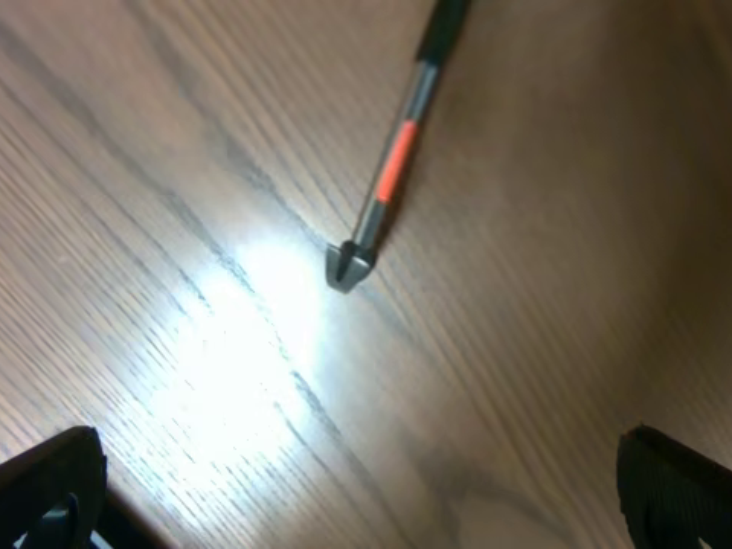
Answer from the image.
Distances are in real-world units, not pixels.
Please estimate how far the point at [247, 63] lies from the point at [247, 371].
6.1 inches

How far from the camera would you say the point at [232, 403] is?
10.8 inches

Determine whether the point at [11, 443] is located at a distance greater than 20 inches from the camera.
no

Report the depth value at the point at [308, 189].
9.6 inches

how far away is the point at [247, 371] from the camera in this shot
10.5 inches

Check whether the distance from the camera to the point at [247, 63] exceeds 7 inches.
yes

the depth at the point at [708, 299]?
9.5 inches

